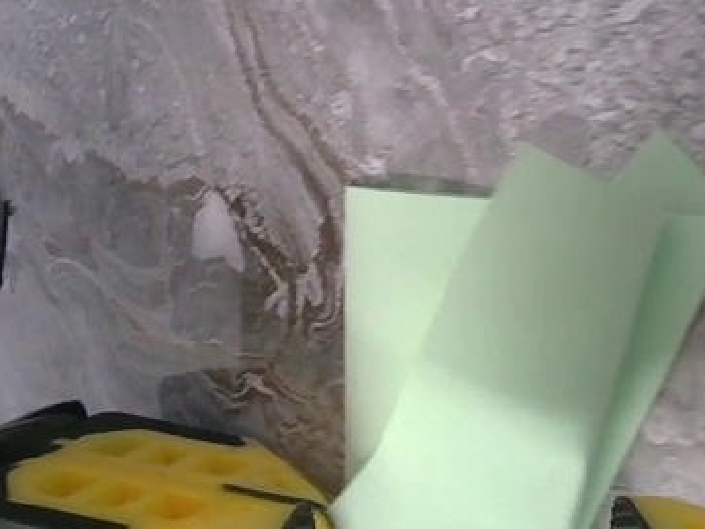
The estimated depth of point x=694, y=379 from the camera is 10.3 cm.
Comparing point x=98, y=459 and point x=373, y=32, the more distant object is point x=98, y=459.
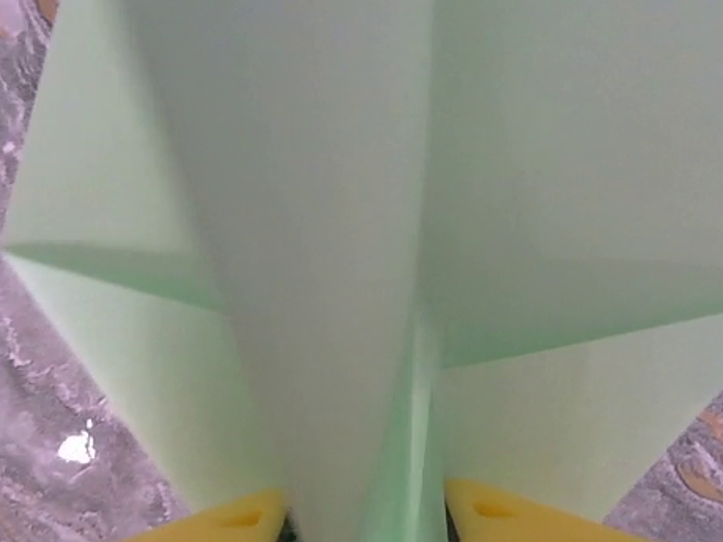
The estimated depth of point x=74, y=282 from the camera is 11.5 cm.
